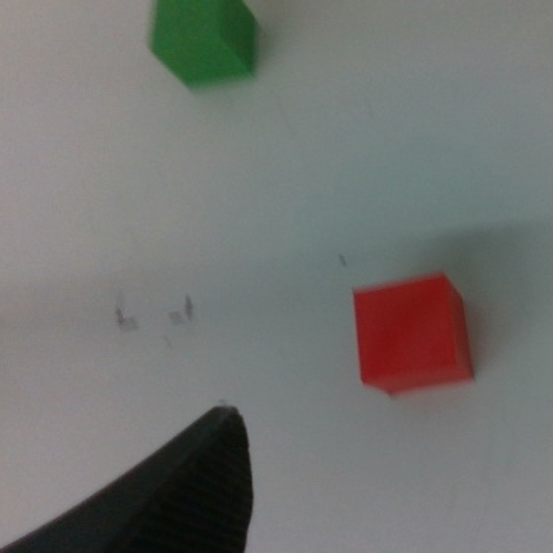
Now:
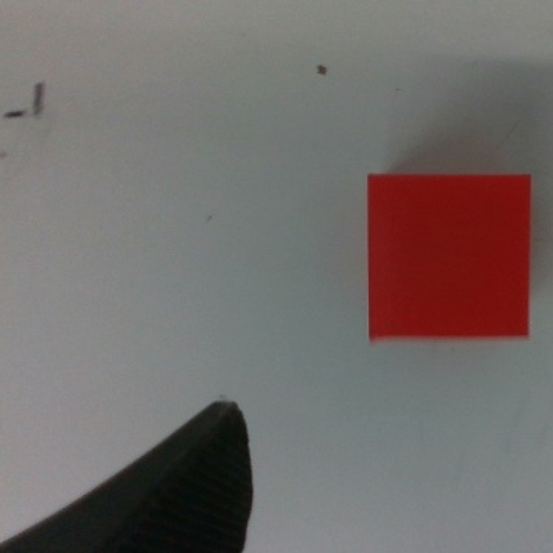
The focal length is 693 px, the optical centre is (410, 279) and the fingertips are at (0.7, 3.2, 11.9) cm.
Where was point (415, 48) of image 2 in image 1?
[393, 238]
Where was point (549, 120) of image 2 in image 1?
[477, 258]
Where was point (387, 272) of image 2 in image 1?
[368, 341]
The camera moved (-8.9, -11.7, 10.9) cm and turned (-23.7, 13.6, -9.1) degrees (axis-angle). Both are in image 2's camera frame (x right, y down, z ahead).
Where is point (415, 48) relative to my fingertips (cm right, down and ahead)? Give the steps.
In image 1: (393, 238)
Lens distortion: small
Corrected for the turn = (393, 238) rotated by (23.7, -13.6, 9.1) degrees = (243, -101)
Parallax in x = 243 - 415 = -172 px
Pixels from centre = 243 - 410 = -167 px
Depth = (focal length * move right - pixels from centre * move ahead) / parallax = (693 * (-8.9) - (-167) * 10.9) / (-172) = (-6167.7 - (-1820.3)) / (-172) = -4347.4 / (-172) = 25.3 cm
Right of the camera = (x - centre x) * depth / focal length = (415 - 410) * 25.3 / 693 = 0.2 cm
Down from the camera = (y - centre y) * depth / focal length = (48 - 279) * 25.3 / 693 = -8.4 cm
Offset = (right, down, depth) - fingertips = (0.2, -8.4, 25.3) - (0.7, 3.2, 11.9) = (-0.5, -11.6, 13.4) cm
Between the fingers? no
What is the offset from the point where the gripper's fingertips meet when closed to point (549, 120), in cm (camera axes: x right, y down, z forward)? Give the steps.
In image 1: (477, 258)
Lens distortion: small
Corrected for the turn = (477, 258) rotated by (23.7, -13.6, 9.1) degrees = (336, -53)
Parallax in x = 336 - 549 = -213 px
Pixels from centre = 336 - 410 = -74 px
Depth = (focal length * move right - pixels from centre * move ahead) / parallax = (693 * (-8.9) - (-74) * 10.9) / (-213) = (-6167.7 - (-806.6)) / (-213) = -5361.1 / (-213) = 25.2 cm
Right of the camera = (x - centre x) * depth / focal length = (549 - 410) * 25.2 / 693 = 5.1 cm
Down from the camera = (y - centre y) * depth / focal length = (120 - 279) * 25.2 / 693 = -5.8 cm
Offset = (right, down, depth) - fingertips = (5.1, -5.8, 25.2) - (0.7, 3.2, 11.9) = (4.4, -9.0, 13.3) cm
Between the fingers? no
